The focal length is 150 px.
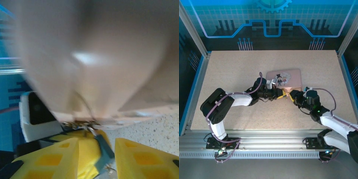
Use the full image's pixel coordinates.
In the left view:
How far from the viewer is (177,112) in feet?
0.575

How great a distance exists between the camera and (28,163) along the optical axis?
63mm

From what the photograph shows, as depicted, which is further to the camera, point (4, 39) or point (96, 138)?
point (4, 39)

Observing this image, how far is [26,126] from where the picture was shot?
0.594ft

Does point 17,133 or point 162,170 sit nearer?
point 162,170

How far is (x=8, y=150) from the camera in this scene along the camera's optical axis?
2.291 ft

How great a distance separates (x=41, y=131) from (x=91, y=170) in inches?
3.27

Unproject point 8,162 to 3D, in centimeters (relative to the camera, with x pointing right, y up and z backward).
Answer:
(-11.4, -10.4, -20.8)

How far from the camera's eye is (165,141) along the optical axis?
0.197 m

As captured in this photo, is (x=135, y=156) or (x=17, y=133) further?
(x=17, y=133)

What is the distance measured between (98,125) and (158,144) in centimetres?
12.8

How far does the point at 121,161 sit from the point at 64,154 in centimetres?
3.0

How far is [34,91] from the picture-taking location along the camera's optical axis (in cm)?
18.2

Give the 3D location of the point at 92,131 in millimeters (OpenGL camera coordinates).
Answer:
(3, -39, -133)

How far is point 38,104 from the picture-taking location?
184mm

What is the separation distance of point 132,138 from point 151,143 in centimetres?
5.0

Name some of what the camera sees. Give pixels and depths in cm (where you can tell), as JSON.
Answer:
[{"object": "pink box", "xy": [124, 56]}, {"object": "key", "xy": [103, 147], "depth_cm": 12.0}]

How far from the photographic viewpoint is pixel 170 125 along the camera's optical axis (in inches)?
7.32
